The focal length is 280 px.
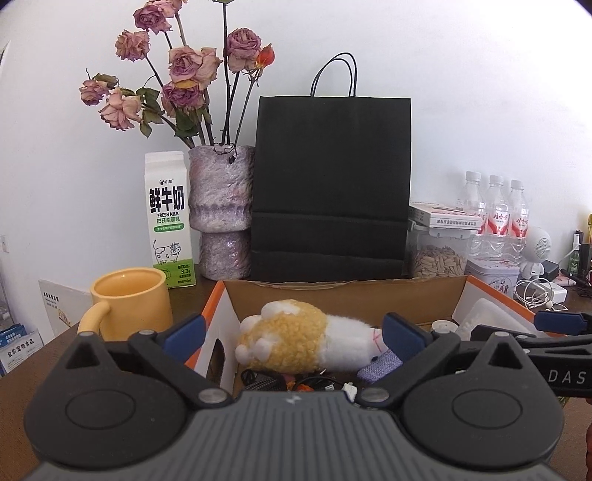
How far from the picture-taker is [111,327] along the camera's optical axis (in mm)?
232

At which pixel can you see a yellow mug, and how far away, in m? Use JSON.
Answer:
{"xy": [129, 300], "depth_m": 0.237}

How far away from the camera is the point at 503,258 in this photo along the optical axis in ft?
1.503

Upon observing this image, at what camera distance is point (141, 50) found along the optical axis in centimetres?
33.9

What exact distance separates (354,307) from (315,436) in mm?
287

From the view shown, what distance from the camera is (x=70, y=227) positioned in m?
0.658

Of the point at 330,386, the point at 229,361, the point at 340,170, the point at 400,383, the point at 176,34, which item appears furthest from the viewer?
the point at 176,34

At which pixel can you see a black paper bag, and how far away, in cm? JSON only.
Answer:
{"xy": [329, 184], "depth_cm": 42.5}

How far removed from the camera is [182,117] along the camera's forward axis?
41.5 cm

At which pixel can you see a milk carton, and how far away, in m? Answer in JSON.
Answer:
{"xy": [168, 225], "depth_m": 0.418}

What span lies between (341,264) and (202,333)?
34.4 centimetres

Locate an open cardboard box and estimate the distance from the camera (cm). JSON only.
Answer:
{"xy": [343, 296], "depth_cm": 31.7}

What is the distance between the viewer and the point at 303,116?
1.351 ft

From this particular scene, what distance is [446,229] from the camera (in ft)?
1.255

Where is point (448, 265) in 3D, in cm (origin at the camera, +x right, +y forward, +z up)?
(25.7, 41.1, -3.0)

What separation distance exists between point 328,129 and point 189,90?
0.730 feet

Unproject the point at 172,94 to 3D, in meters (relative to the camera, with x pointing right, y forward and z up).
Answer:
(-0.179, 0.332, 0.224)

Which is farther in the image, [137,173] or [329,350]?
[137,173]

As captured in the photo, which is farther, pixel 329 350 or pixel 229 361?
pixel 229 361

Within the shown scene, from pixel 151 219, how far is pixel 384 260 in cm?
38.3

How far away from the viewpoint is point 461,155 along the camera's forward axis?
471 mm

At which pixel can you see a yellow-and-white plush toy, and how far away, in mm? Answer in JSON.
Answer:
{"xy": [296, 344], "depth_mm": 189}
